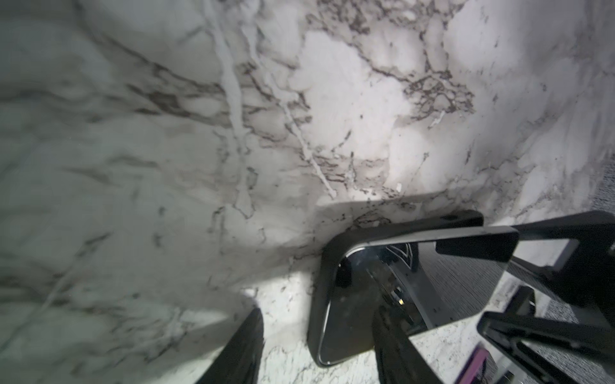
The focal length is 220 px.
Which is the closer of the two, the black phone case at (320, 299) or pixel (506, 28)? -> the black phone case at (320, 299)
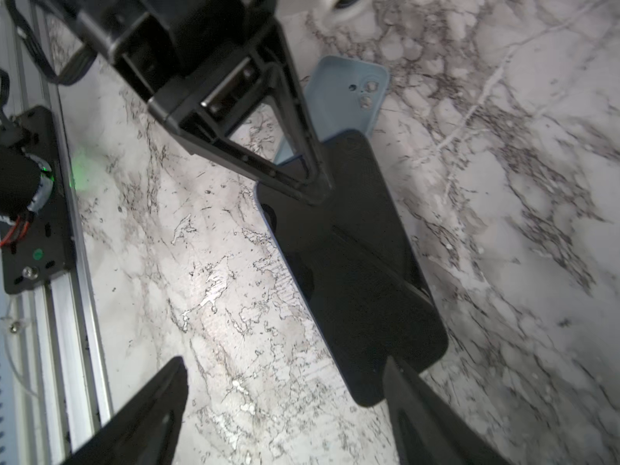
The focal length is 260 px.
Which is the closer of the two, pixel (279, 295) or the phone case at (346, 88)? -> pixel (279, 295)
